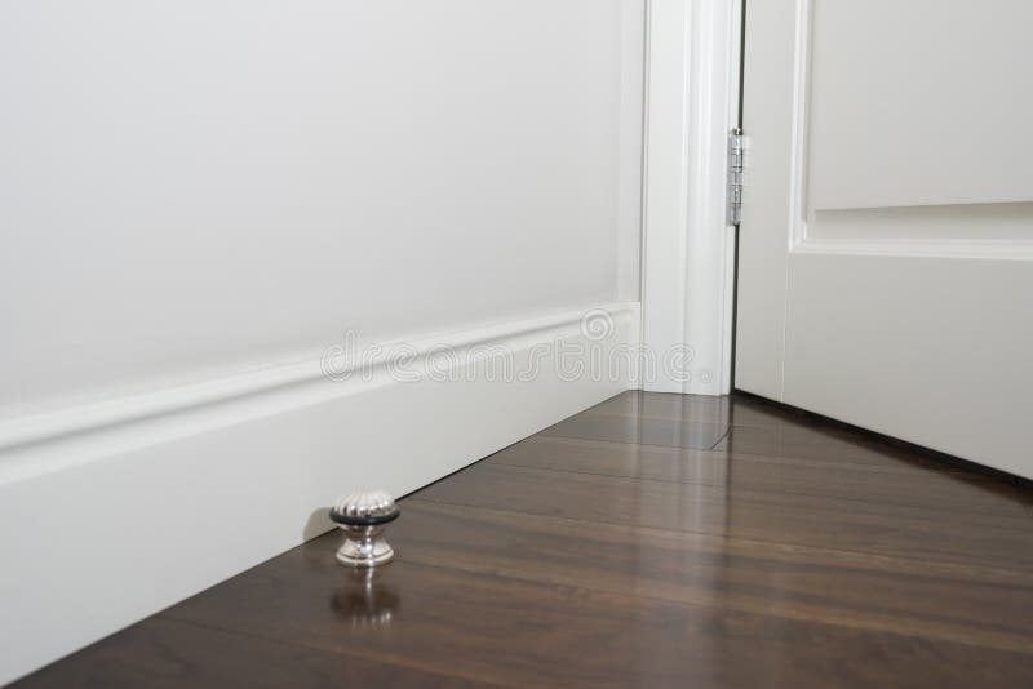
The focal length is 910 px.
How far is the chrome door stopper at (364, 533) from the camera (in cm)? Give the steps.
Edge pixels: (367, 491), (368, 567)
Actual size ≈ 5.7 cm
Apparent size = √((368 − 367)² + (567 − 491)²) = 76 px
Distance = focal length × actual size / apparent size = 910 × 5.7 / 76 = 68.2 cm
